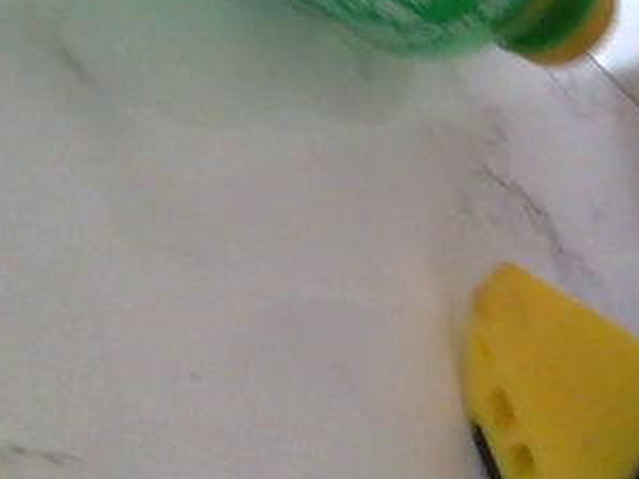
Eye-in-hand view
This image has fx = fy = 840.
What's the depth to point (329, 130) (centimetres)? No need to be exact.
18 centimeters from the camera.

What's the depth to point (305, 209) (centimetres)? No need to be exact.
17 centimeters from the camera.

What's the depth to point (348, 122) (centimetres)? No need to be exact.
18 centimeters from the camera.

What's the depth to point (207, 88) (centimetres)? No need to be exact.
15 centimeters from the camera.

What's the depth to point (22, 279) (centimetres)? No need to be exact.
12 centimeters from the camera.

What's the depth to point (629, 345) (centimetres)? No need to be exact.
20 centimeters from the camera.

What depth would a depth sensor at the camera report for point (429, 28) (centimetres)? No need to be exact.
It's about 15 centimeters away.

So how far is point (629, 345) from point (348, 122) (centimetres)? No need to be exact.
Just about 9 centimeters.

